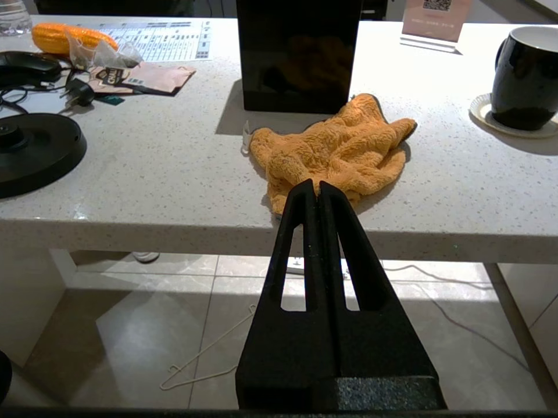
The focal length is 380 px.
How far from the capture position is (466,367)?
3.717 ft

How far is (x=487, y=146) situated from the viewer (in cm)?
44.3

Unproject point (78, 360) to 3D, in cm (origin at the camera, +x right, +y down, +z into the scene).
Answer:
(-63.2, 47.9, 117.9)

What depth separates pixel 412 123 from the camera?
40.7 centimetres

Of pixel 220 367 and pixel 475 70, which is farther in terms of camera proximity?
pixel 220 367

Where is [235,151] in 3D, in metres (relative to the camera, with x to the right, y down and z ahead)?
(-0.048, -0.065, 0.436)

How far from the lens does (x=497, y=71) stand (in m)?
0.459

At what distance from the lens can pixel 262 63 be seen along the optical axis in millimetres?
462

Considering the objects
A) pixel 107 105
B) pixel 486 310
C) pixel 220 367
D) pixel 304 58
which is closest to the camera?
pixel 304 58

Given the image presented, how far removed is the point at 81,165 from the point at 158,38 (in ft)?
1.373

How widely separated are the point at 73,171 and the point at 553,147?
550mm

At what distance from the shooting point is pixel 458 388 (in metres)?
1.090

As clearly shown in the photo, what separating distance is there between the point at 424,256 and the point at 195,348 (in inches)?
39.98

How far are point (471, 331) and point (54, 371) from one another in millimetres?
1336

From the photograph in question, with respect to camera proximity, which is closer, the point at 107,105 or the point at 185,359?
the point at 107,105

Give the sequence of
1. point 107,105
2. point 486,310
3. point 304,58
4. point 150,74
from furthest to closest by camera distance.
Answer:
1. point 486,310
2. point 150,74
3. point 107,105
4. point 304,58

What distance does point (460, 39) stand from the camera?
716mm

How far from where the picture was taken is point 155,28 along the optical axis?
0.768 metres

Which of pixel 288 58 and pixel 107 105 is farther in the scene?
pixel 107 105

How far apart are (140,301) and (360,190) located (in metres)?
1.172

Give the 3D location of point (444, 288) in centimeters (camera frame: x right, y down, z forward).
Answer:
(59.9, 28.9, 133.2)

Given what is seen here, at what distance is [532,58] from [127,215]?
0.458 m

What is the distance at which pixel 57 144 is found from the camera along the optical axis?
0.409 m
